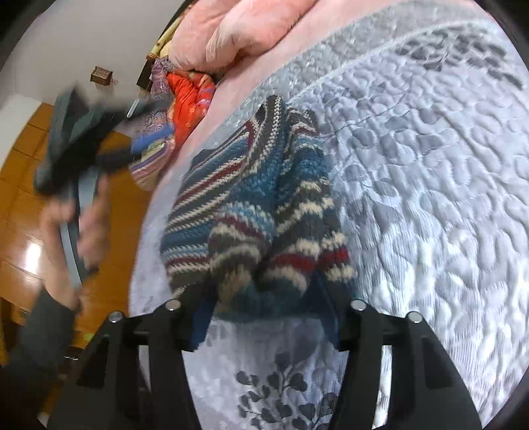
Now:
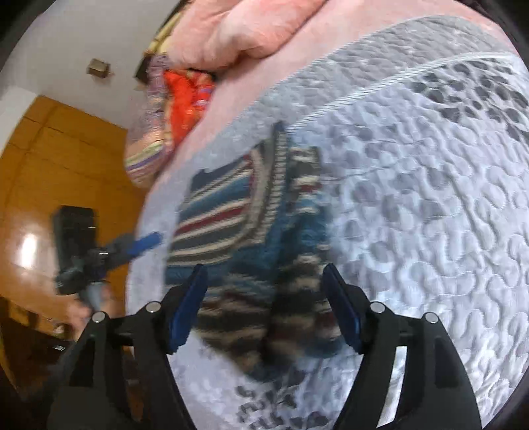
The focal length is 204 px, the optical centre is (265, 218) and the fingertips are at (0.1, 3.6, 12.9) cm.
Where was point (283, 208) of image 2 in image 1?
[279, 154]
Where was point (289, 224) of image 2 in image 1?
[287, 168]
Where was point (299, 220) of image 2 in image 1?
[297, 156]
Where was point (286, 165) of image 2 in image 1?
[281, 119]
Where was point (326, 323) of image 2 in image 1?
[336, 261]
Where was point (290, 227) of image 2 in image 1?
[287, 170]
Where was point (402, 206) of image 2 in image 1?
[400, 143]
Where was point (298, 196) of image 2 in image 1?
[294, 140]
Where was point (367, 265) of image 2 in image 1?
[374, 200]
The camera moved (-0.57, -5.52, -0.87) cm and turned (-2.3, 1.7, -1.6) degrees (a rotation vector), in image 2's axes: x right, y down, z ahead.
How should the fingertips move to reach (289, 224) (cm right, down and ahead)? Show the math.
Match in image 1: (287, 168)
Lens distortion: small
Without the rotation = (287, 168) rotated by (2.3, -1.7, 1.6) degrees = (283, 160)
Parallax in y = 160 - 224 = -64 px
Pixels from centre = 160 - 218 = -58 px
Depth = (focal length · move down - pixels from centre · move ahead) / parallax = (204 · (-5.52) - (-58) · (-0.87)) / (-64) = (-1126.08 - 50.46) / (-64) = -1176.54 / (-64) = 18.4 cm
Right of the camera = (x - centre x) · depth / focal length = (289 - 265) · 18.4 / 204 = 2.2 cm
Down from the camera = (y - centre y) · depth / focal length = (224 - 218) · 18.4 / 204 = 0.5 cm
From the fingertips = (right, down, depth) - fingertips = (2.2, 0.5, 18.4) - (0.1, 3.6, 12.9) = (2.1, -3.1, 5.5) cm
Would closing now pinch that exact spot? no
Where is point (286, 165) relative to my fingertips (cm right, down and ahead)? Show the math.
Match in image 1: (281, 119)
Lens distortion: too large to triangulate
Depth by eye ≈ 22.7 cm
Right of the camera = (x - centre x) · depth / focal length = (286 - 265) · 22.7 / 204 = 2.3 cm
Down from the camera = (y - centre y) · depth / focal length = (165 - 218) · 22.7 / 204 = -5.9 cm
From the fingertips = (right, down, depth) - fingertips = (2.3, -5.9, 22.7) - (0.1, 3.6, 12.9) = (2.2, -9.5, 9.8) cm
Would closing now pinch that exact spot? no
